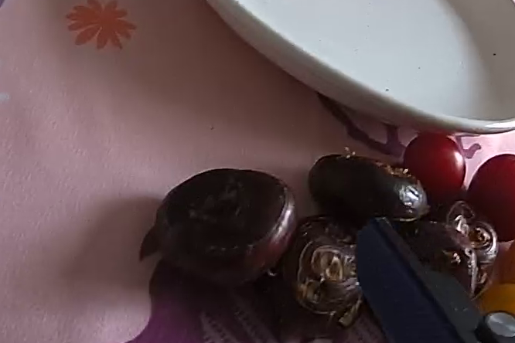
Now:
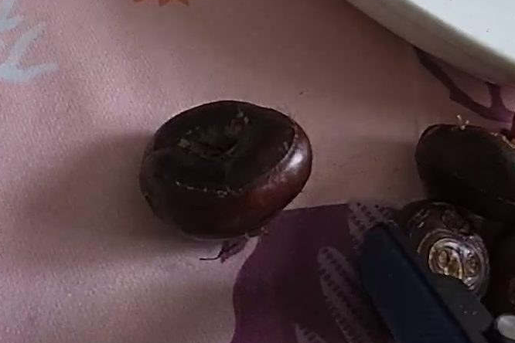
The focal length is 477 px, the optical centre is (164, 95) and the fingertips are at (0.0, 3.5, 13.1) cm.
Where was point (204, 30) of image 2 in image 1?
[134, 72]
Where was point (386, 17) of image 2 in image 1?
[290, 67]
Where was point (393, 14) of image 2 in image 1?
[296, 65]
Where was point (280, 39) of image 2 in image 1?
[197, 82]
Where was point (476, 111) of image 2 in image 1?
[371, 146]
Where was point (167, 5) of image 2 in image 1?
[103, 49]
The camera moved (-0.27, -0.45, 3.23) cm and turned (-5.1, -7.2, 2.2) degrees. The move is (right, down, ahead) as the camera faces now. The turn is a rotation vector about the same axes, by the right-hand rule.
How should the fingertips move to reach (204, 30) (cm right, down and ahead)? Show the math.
Match in image 1: (134, 72)
Lens distortion: small
Without the rotation = (134, 72) rotated by (5.1, 7.2, -2.2) degrees = (192, 29)
Parallax in x = 192 - 204 = -12 px
Pixels from centre = 192 - 164 = 28 px
Depth = (focal length · move right - pixels from centre · move ahead) / parallax = (477 · (-0.27) - 28 · 3.23) / (-12) = (-128.79 - 90.44) / (-12) = -219.23 / (-12) = 18.3 cm
Right of the camera = (x - centre x) · depth / focal length = (204 - 164) · 18.3 / 477 = 1.5 cm
Down from the camera = (y - centre y) · depth / focal length = (30 - 95) · 18.3 / 477 = -2.5 cm
Offset = (right, down, depth) - fingertips = (1.5, -2.5, 18.3) - (0.0, 3.5, 13.1) = (1.5, -6.0, 5.2) cm
Between the fingers? no
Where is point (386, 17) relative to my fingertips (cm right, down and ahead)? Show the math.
Match in image 1: (290, 67)
Lens distortion: too large to triangulate
Depth ≈ 14.9 cm
Right of the camera ≈ 7.6 cm
Down from the camera ≈ -2.7 cm
Offset = (right, down, depth) - fingertips = (7.6, -2.7, 14.9) - (0.0, 3.5, 13.1) = (7.6, -6.2, 1.8) cm
Between the fingers? no
